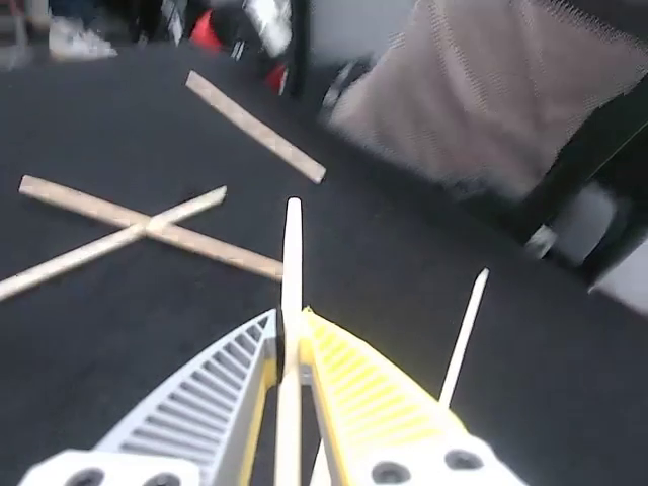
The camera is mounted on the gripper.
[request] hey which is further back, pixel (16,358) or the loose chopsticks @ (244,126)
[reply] loose chopsticks @ (244,126)
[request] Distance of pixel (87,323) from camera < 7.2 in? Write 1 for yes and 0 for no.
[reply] 0
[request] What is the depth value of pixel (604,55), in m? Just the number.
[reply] 0.399
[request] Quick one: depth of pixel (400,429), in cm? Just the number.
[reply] 8.6
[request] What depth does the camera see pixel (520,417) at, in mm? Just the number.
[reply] 313
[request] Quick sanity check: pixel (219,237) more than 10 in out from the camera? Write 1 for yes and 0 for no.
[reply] 1
